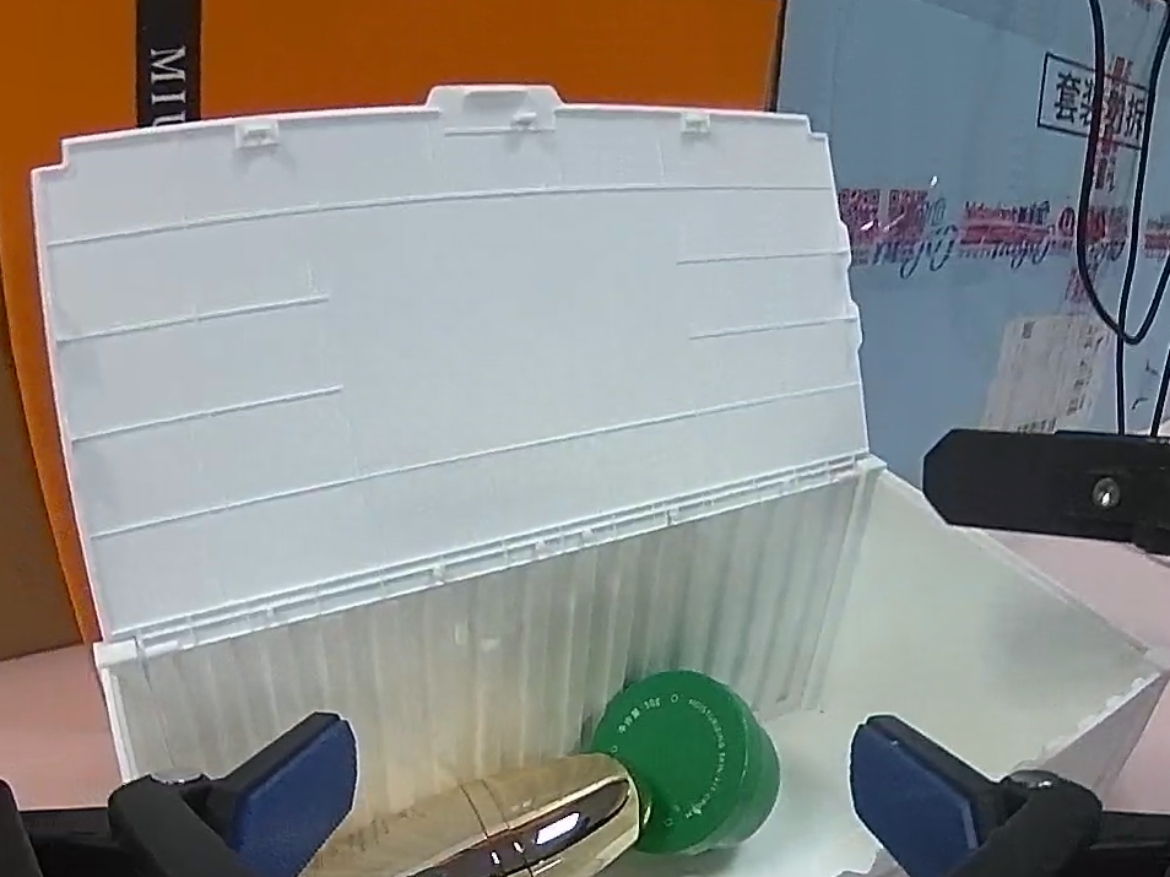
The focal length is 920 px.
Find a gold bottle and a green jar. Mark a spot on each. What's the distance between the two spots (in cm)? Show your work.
Gold bottle: pixel (472, 857), depth ≈ 19.4 cm
Green jar: pixel (695, 764), depth ≈ 22.5 cm
Offset across the image ≈ 5.4 cm
Depth offset = 22.5 − 19.4 = 3.1 cm
Straight-line distance = √(offset across the image² + depth offset²) = √(5.4² + 3.1²) = 6.2 cm
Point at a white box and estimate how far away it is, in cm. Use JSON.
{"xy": [1001, 618], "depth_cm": 22.6}
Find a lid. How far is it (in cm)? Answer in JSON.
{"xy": [449, 350], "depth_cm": 19.5}
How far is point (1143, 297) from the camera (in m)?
0.48
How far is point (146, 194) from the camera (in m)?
0.16
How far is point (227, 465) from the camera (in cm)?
17.3
